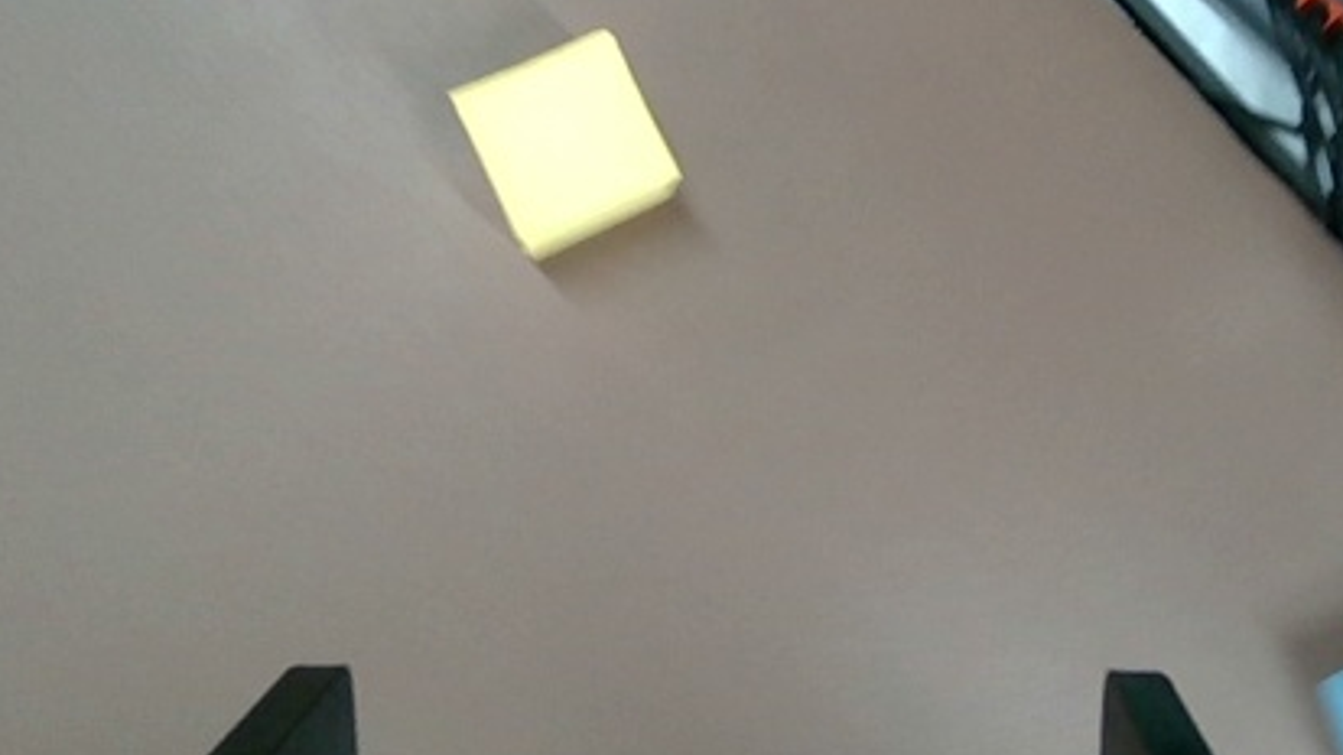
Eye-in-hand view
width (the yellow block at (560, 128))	62 millimeters
